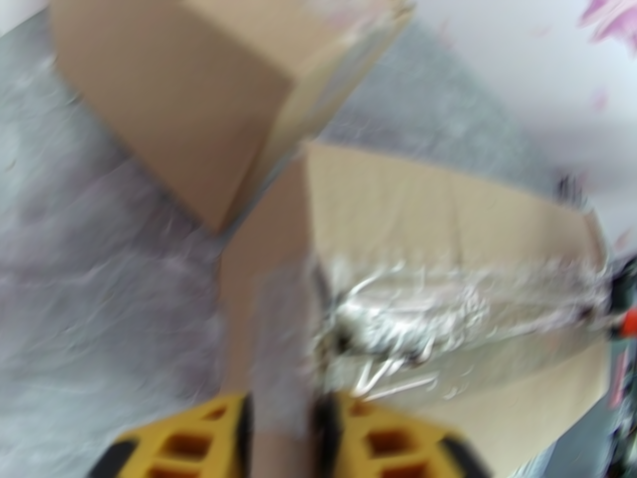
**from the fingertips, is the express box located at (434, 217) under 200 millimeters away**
yes

